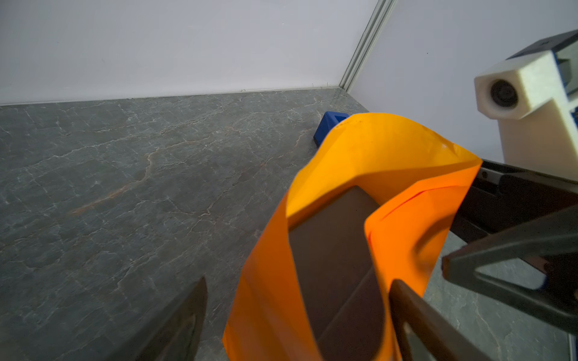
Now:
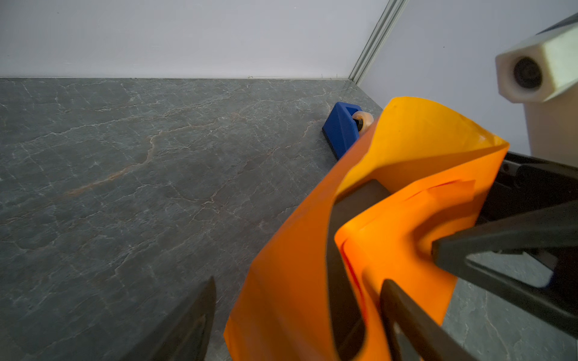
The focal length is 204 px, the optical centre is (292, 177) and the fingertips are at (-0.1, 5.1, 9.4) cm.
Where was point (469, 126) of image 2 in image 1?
[432, 136]
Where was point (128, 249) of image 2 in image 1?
[129, 263]
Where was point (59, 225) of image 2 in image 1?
[64, 244]
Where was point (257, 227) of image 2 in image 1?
[252, 236]
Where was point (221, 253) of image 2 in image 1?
[218, 262]
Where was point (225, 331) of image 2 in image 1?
[223, 337]
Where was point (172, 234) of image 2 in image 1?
[170, 246]
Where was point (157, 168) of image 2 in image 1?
[155, 184]
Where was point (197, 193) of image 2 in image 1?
[193, 206]
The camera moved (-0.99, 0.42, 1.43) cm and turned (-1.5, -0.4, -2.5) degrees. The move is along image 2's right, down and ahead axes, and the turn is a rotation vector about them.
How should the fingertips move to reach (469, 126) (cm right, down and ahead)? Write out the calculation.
Same point in image 1: (432, 136)
Lens distortion: small
Without the rotation = (432, 136) rotated by (1.5, 0.4, 2.5) degrees = (437, 136)
Parallax in x = 437 - 469 = -32 px
Pixels from centre = 437 - 292 = 145 px
Depth = (focal length * move right - pixels from centre * move ahead) / parallax = (204 * (-0.99) - 145 * 1.43) / (-32) = (-201.96 - 207.35) / (-32) = -409.31 / (-32) = 12.8 cm
Right of the camera ≈ 11.2 cm
Down from the camera ≈ -3.0 cm
From the fingertips = (right, down, depth) - fingertips = (11.2, -3.0, 12.8) - (-0.1, 5.1, 9.4) = (11.3, -8.1, 3.4) cm
Between the fingers? no
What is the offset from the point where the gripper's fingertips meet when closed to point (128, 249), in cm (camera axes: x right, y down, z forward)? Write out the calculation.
Same point in image 1: (129, 263)
Lens distortion: small
Without the rotation = (129, 263) rotated by (1.5, 0.4, 2.5) degrees = (130, 249)
Parallax in x = 130 - 128 = 2 px, too small to triangulate
Estimated depth ≈ 19.5 cm
Right of the camera ≈ -15.8 cm
Down from the camera ≈ 6.4 cm
From the fingertips = (right, down, depth) - fingertips = (-15.8, 6.4, 19.5) - (-0.1, 5.1, 9.4) = (-15.7, 1.3, 10.1) cm
Between the fingers? no
